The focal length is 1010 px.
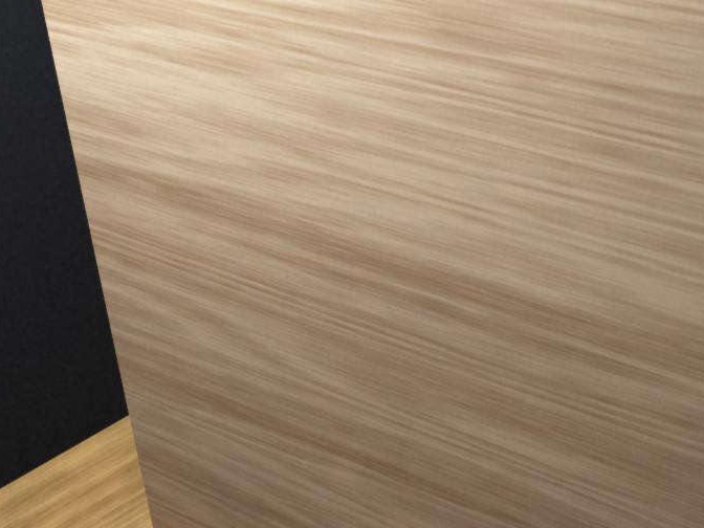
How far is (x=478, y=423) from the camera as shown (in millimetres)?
461

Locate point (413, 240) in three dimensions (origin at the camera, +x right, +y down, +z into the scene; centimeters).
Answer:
(2.5, -1.0, 41.9)

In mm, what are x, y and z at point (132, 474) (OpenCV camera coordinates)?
(-163, 156, 754)

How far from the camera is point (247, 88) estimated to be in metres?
0.417

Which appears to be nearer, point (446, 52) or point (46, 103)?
point (446, 52)

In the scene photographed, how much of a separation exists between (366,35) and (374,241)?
0.093 metres

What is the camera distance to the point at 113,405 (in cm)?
112.8

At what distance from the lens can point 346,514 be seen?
55.3 cm

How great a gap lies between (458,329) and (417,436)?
7.7 cm

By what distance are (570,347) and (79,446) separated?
48.4cm

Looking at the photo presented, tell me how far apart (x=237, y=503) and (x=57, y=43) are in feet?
0.948

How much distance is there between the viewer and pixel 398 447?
0.499 m

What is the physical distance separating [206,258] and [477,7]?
20.2cm

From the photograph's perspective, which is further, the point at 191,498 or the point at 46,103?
the point at 46,103

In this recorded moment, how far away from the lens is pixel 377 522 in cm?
54.2

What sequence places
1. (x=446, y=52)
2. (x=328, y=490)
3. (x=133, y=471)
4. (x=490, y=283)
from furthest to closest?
(x=133, y=471), (x=328, y=490), (x=490, y=283), (x=446, y=52)

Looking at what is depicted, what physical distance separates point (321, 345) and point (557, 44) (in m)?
0.202

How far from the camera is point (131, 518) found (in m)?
0.722

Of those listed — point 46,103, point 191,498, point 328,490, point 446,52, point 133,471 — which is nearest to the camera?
point 446,52

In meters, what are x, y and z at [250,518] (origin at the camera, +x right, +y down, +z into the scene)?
(-0.060, 0.151, 0.604)

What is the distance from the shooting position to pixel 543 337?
0.414 m

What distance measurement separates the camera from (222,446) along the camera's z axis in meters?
0.576

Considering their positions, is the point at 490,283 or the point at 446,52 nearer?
the point at 446,52
